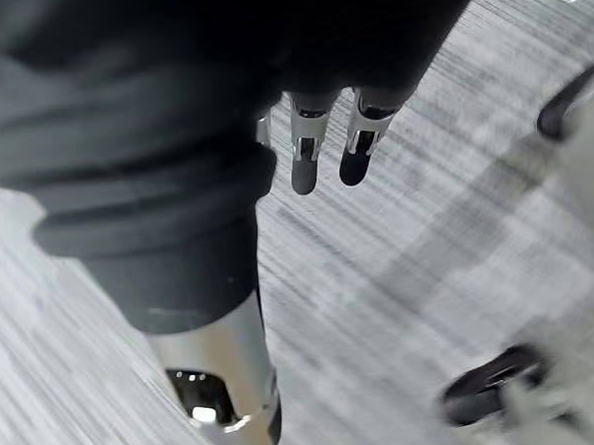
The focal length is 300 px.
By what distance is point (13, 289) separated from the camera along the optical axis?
2.652 feet

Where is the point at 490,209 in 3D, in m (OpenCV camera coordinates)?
(0.306, -0.021, 0.497)

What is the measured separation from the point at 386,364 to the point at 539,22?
61.1 centimetres

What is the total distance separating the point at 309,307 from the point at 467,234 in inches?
11.57

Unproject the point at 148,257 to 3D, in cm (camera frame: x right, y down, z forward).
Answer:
(-3.1, 0.7, 6.0)

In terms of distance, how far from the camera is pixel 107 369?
699mm

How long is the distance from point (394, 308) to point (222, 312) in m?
0.509

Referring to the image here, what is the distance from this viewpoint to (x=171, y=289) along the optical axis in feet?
0.213

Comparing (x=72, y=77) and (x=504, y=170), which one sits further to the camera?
(x=504, y=170)

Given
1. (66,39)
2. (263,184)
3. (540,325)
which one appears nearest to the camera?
(66,39)

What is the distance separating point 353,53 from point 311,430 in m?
0.656

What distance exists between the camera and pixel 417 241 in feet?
1.705

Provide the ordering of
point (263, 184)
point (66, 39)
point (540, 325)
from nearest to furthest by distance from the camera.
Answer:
1. point (66, 39)
2. point (263, 184)
3. point (540, 325)

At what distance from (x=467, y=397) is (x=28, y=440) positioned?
3.793 ft

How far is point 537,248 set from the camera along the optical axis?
481 millimetres

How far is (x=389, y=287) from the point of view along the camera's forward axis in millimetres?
529

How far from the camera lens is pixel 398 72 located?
0.077 m

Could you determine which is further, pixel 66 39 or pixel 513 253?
pixel 513 253

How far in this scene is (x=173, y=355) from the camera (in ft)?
0.243

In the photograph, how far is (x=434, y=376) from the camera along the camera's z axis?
1.673ft

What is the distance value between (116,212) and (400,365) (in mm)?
573

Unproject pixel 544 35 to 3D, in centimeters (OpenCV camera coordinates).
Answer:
(38.6, -29.2, 49.9)

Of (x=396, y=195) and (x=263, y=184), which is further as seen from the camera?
(x=396, y=195)
